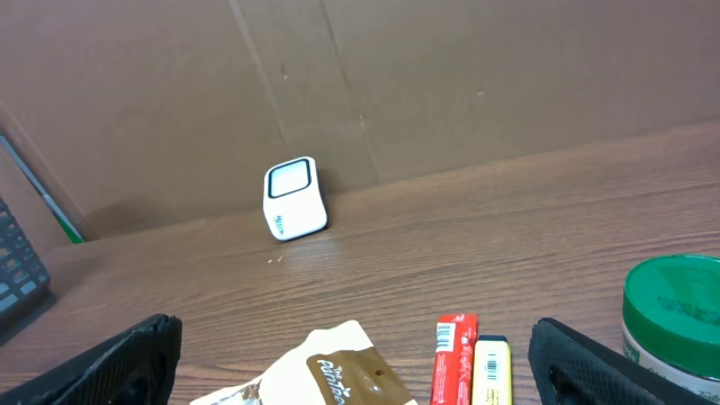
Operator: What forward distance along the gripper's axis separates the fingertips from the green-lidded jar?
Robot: about 7.4 cm
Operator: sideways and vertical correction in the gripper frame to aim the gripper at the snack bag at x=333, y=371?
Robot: 1.9 cm left / 17.1 cm down
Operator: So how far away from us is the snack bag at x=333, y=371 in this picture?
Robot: about 28.7 cm
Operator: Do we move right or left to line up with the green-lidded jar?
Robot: right
